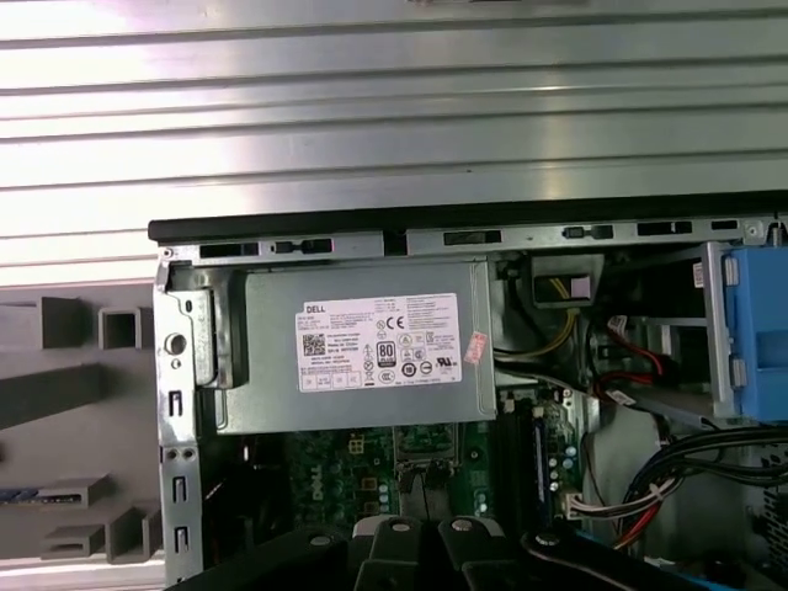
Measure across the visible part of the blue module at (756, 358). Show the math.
Real span ≈ 8.0 cm
Edges: (756, 248), (756, 419)
Span in pixels = 419 − 248 = 171 px
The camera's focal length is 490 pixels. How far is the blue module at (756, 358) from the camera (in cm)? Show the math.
Depth = focal length × real span ÷ span in pixels = 490 × 8.0 ÷ 171 = 22.9 cm
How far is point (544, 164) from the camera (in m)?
0.40
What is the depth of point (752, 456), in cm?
38.7
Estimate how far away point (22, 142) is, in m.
0.39
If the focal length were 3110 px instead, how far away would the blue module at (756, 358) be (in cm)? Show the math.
Depth = focal length × real span ÷ span in pixels = 3110 × 8.0 ÷ 171 = 145.5 cm
